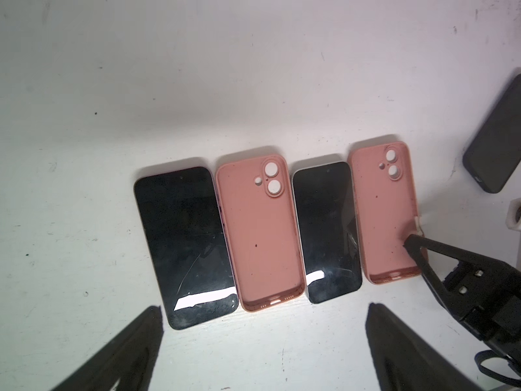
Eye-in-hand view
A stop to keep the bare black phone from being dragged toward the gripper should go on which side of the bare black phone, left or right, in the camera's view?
right
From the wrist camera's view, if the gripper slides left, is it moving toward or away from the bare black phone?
toward
